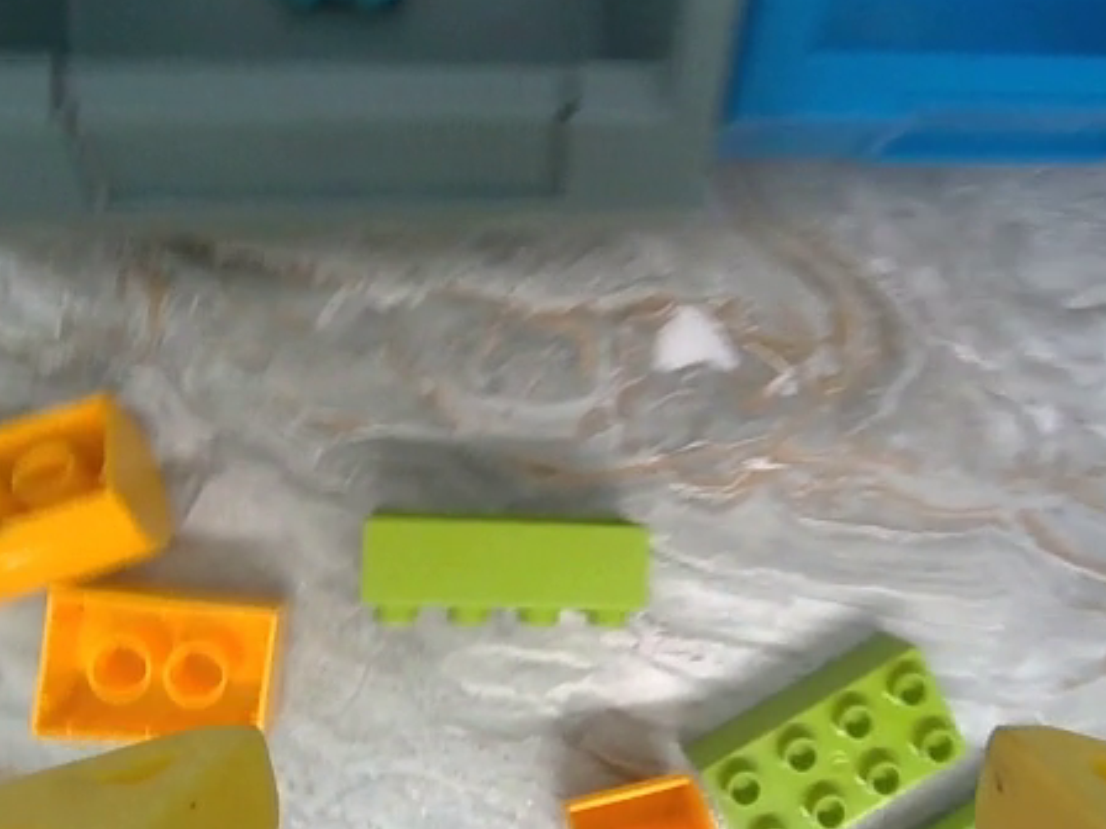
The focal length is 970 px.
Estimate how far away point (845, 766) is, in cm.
23.6
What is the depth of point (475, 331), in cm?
24.5
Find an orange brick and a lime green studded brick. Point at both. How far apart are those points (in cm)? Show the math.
Orange brick: at (141, 662), depth ≈ 21.0 cm
Lime green studded brick: at (850, 736), depth ≈ 23.5 cm
Offset across the image ≈ 16.2 cm
Depth offset = 23.5 − 21.0 = 2.5 cm
Straight-line distance = √(offset across the image² + depth offset²) = √(16.2² + 2.5²) = 16.4 cm
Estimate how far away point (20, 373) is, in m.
0.227
